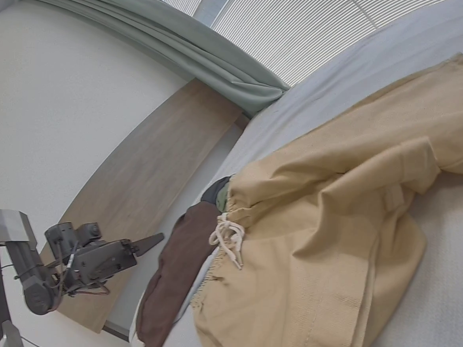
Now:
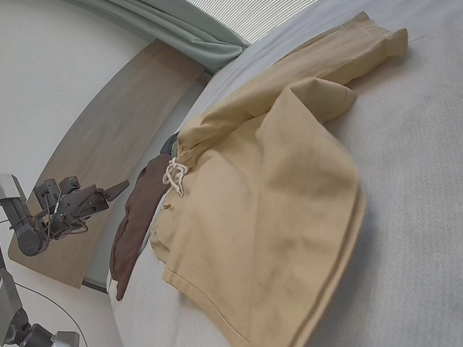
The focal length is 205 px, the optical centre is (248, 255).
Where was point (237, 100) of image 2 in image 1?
[347, 153]
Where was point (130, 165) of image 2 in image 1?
[164, 208]
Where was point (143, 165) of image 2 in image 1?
[180, 211]
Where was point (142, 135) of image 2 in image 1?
[179, 176]
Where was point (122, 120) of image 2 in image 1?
[158, 160]
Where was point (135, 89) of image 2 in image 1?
[173, 128]
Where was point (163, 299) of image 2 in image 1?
out of view
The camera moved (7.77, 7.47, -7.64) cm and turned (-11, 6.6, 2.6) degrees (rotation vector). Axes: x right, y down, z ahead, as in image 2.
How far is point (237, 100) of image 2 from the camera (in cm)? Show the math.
Same point in image 1: (347, 153)
Lens distortion: too large to triangulate
Estimated depth ≈ 22.1 cm
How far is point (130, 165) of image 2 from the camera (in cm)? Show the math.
Same point in image 1: (164, 208)
Lens distortion: too large to triangulate
Estimated depth ≈ 87.8 cm
